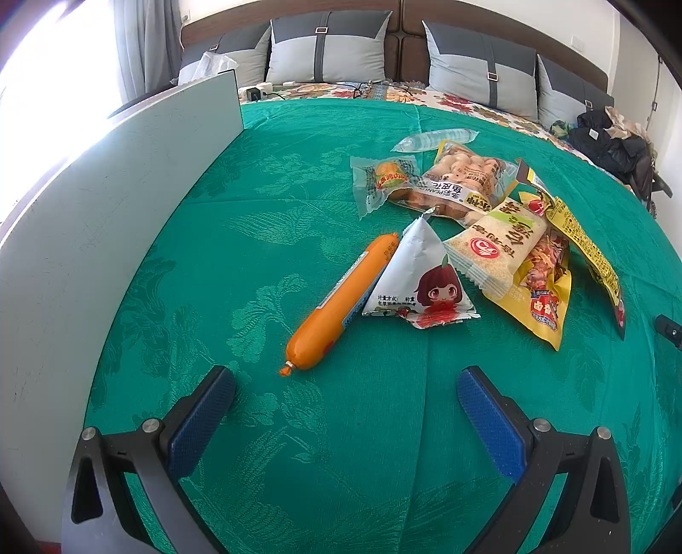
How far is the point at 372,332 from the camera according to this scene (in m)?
0.12

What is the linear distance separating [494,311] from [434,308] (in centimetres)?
4.5

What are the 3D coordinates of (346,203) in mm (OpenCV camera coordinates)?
(2, -66, 187)

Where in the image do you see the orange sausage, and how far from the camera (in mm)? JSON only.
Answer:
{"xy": [341, 301], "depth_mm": 121}

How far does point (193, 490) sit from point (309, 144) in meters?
0.31

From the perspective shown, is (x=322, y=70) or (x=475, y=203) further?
(x=322, y=70)

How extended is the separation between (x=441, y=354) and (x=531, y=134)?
95.4cm

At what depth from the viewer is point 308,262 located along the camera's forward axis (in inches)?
6.02

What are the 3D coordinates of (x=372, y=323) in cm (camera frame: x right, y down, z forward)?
(1.4, 1.5, 12.9)

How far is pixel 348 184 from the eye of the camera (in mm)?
204

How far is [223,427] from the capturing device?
9.8cm

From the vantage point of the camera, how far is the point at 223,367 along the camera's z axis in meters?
0.10

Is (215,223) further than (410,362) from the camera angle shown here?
Yes

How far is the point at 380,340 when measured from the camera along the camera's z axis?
123 mm

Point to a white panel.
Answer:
(107, 205)

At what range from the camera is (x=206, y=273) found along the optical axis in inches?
5.87

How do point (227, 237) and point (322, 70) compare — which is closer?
point (227, 237)

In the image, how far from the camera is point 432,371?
11.3 centimetres

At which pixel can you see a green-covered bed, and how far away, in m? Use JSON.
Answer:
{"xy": [277, 192], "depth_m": 0.199}

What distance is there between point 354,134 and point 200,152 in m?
0.18
